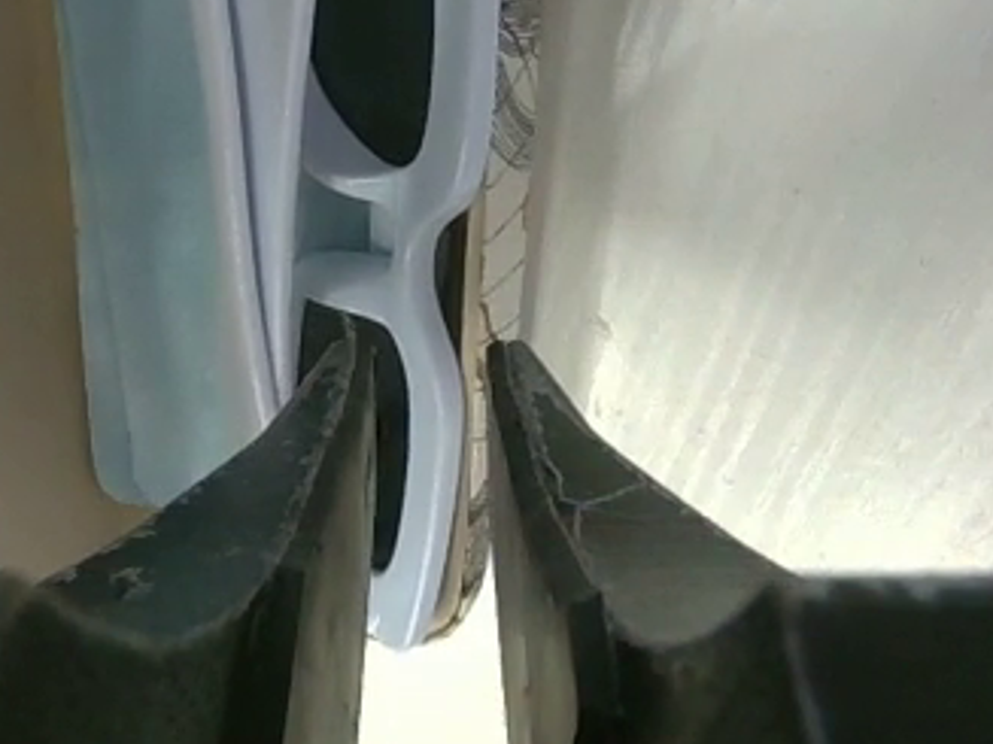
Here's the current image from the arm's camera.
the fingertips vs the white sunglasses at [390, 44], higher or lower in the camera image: lower
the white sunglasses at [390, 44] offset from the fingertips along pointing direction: 28 millimetres
